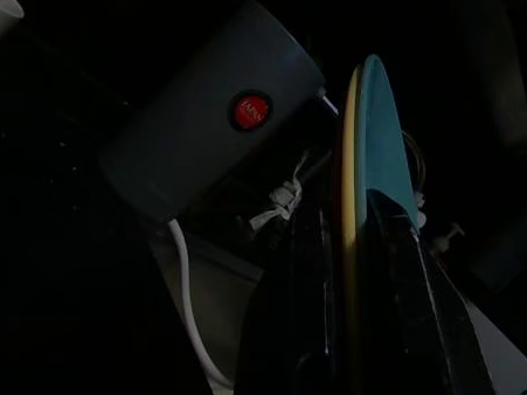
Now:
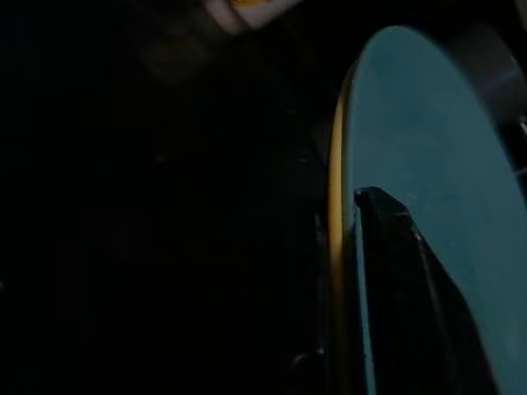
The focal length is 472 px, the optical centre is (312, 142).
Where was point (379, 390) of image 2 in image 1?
on the gripper
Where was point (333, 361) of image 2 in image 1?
on the gripper
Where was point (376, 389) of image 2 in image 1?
on the gripper
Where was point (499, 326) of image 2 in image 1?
out of view
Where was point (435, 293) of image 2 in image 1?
on the gripper
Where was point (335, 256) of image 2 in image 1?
on the gripper
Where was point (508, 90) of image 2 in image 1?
[297, 68]
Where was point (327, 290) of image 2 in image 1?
on the gripper
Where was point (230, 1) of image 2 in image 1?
out of view
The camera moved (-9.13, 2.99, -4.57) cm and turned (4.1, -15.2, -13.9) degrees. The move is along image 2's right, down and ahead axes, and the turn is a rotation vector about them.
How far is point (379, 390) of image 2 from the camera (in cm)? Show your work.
In image 1: it moves with the camera, so can't triangulate
Depth by eye: about 6.9 cm
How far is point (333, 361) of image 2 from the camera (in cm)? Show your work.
In image 1: it moves with the camera, so can't triangulate
Depth by eye: about 7.0 cm
